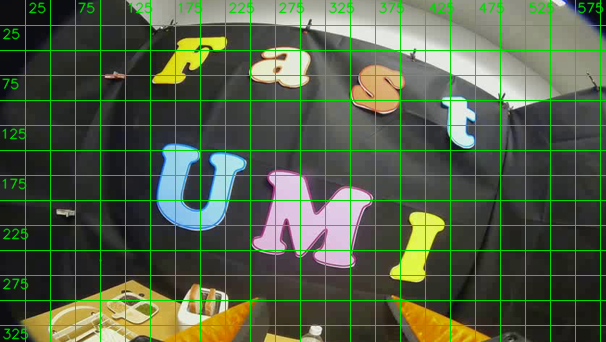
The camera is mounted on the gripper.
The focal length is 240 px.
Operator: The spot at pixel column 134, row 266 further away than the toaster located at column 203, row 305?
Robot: Yep
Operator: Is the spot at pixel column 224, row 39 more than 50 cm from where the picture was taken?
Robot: Yep
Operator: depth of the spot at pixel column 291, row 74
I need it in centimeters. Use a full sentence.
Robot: The camera is separated from the spot at pixel column 291, row 74 by 81.2 cm.
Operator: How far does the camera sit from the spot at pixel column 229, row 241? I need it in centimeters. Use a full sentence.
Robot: Along the camera's viewing axis, the spot at pixel column 229, row 241 is 70.9 cm out.
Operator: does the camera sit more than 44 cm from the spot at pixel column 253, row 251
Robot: Yep
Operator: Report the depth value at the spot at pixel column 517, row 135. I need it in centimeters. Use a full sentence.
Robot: Along the camera's viewing axis, the spot at pixel column 517, row 135 is 77.6 cm out.
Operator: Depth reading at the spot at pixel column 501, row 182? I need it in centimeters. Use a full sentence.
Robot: Looking through the camera, the spot at pixel column 501, row 182 is about 78.4 cm away.
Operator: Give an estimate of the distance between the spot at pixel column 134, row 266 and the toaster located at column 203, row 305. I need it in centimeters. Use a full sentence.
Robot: Measured in 3D, the distance from the spot at pixel column 134, row 266 to the toaster located at column 203, row 305 is 45.8 cm.
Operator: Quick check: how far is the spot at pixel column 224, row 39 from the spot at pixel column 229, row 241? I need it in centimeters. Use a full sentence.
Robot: As the crow flies, the spot at pixel column 224, row 39 to the spot at pixel column 229, row 241 is 91.8 cm.
